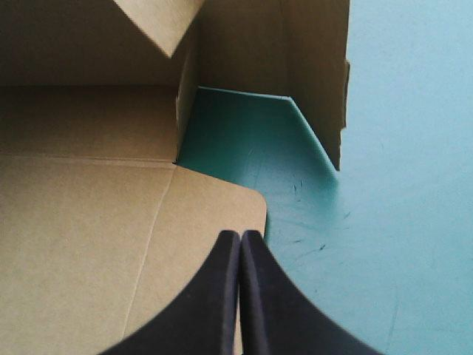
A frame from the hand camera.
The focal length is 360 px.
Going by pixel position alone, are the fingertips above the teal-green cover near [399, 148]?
No
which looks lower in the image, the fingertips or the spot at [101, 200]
The fingertips
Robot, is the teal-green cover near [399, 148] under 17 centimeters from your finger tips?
No
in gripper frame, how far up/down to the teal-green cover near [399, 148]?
Down by 2.9 centimeters
